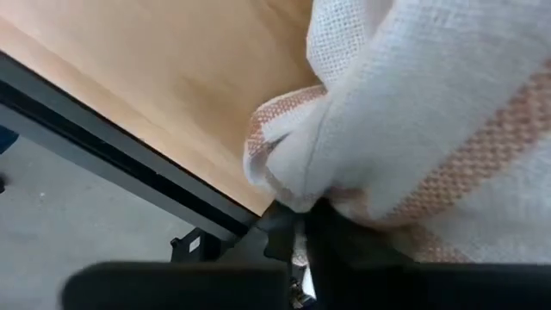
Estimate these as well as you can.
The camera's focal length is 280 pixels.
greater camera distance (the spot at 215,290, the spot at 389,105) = the spot at 389,105
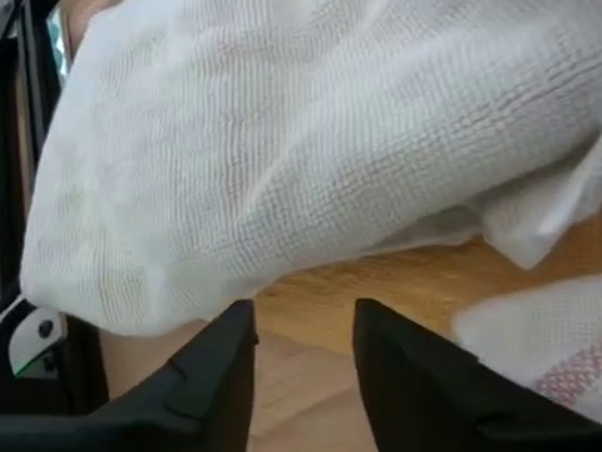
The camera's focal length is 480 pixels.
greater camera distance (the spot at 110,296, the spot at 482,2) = the spot at 110,296
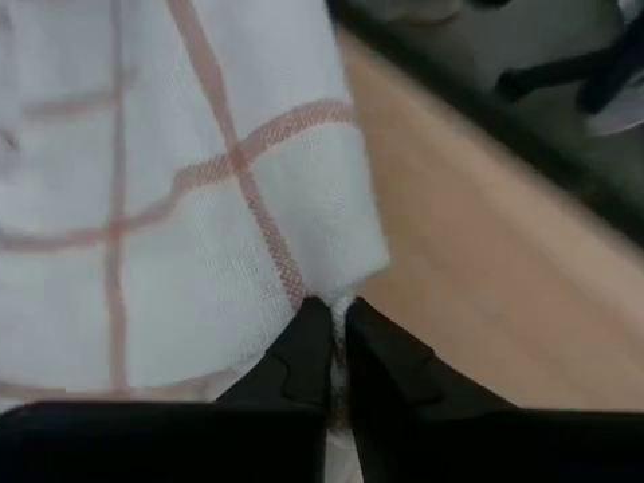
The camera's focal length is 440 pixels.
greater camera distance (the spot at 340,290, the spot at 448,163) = the spot at 448,163
